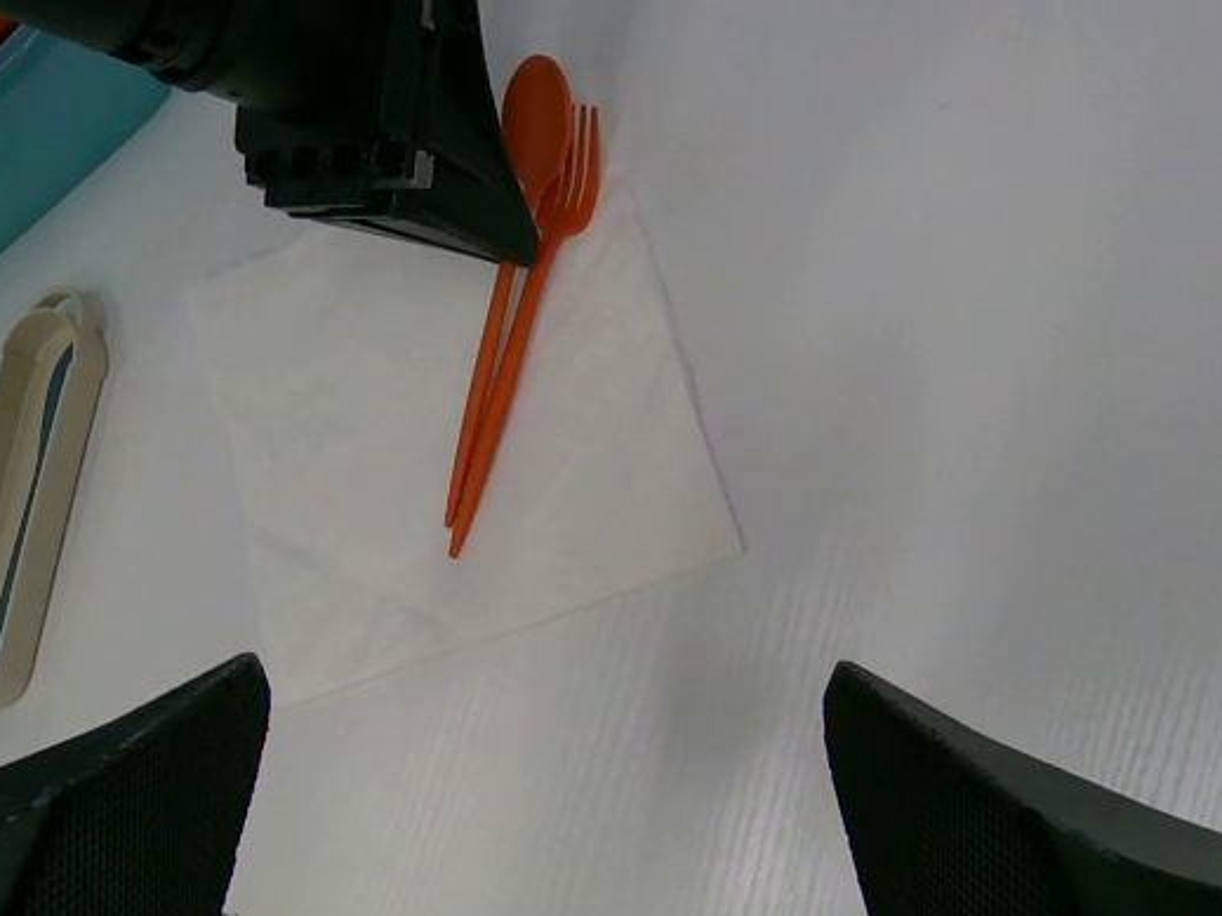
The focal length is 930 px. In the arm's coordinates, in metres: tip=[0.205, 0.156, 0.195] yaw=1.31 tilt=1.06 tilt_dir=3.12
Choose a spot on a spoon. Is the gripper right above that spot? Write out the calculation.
Spoon: at (538, 100)
Going straight down, the gripper lands at: (750, 688)
Offset right in the picture ≈ -0.071 m
Offset up in the picture ≈ 0.219 m
Picture right, in the arm's axes = (cos(yaw), sin(yaw)) = (cos(1.31), sin(1.31)) = (0.258, 0.966)
Picture up, in the arm's axes = (-sin(yaw), cos(yaw)) = (-0.966, 0.258)
Move = offset right · picture right + offset up · picture up = -0.071 · (0.258, 0.966) + 0.219 · (-0.966, 0.258) = (-0.230, -0.012) m
Goal = tip + move = (0.205, 0.156) + (-0.230, -0.012) = (-0.025, 0.144) m
Distance to move = √((-0.230)² + (-0.012)²) = 0.230 m
Lined up (within 0.02 m)? 0.230 ≥ 0.02, so no
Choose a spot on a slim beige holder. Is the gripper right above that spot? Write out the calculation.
Slim beige holder: at (45, 399)
Going straight down, the gripper lands at: (750, 688)
Offset right in the picture ≈ -0.340 m
Offset up in the picture ≈ 0.138 m
Picture right, in the arm's axes = (cos(yaw), sin(yaw)) = (cos(1.31), sin(1.31)) = (0.258, 0.966)
Picture up, in the arm's axes = (-sin(yaw), cos(yaw)) = (-0.966, 0.258)
Move = offset right · picture right + offset up · picture up = -0.340 · (0.258, 0.966) + 0.138 · (-0.966, 0.258) = (-0.221, -0.293) m
Goal = tip + move = (0.205, 0.156) + (-0.221, -0.293) = (-0.016, -0.137) m
Distance to move = √((-0.221)² + (-0.293)²) = 0.367 m
Lined up (within 0.02 m)? 0.367 ≥ 0.02, so no
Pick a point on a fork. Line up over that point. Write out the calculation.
Fork: at (568, 206)
Going straight down, the gripper lands at: (750, 688)
Offset right in the picture ≈ -0.064 m
Offset up in the picture ≈ 0.182 m
Picture right, in the arm's axes = (cos(yaw), sin(yaw)) = (cos(1.31), sin(1.31)) = (0.258, 0.966)
Picture up, in the arm's axes = (-sin(yaw), cos(yaw)) = (-0.966, 0.258)
Move = offset right · picture right + offset up · picture up = -0.064 · (0.258, 0.966) + 0.182 · (-0.966, 0.258) = (-0.192, -0.015) m
Goal = tip + move = (0.205, 0.156) + (-0.192, -0.015) = (0.013, 0.141) m
Distance to move = √((-0.192)² + (-0.015)²) = 0.193 m
Lined up to begin with (within 0.02 m)? 0.193 ≥ 0.02, so no
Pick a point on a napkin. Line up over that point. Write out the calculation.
Napkin: at (337, 340)
Going straight down, the gripper lands at: (750, 688)
Offset right in the picture ≈ -0.170 m
Offset up in the picture ≈ 0.145 m
Picture right, in the arm's axes = (cos(yaw), sin(yaw)) = (cos(1.31), sin(1.31)) = (0.258, 0.966)
Picture up, in the arm's axes = (-sin(yaw), cos(yaw)) = (-0.966, 0.258)
Move = offset right · picture right + offset up · picture up = -0.170 · (0.258, 0.966) + 0.145 · (-0.966, 0.258) = (-0.184, -0.127) m
Goal = tip + move = (0.205, 0.156) + (-0.184, -0.127) = (0.021, 0.029) m
Distance to move = √((-0.184)² + (-0.127)²) = 0.224 m
Lined up to begin with (within 0.02 m)? 0.224 ≥ 0.02, so no
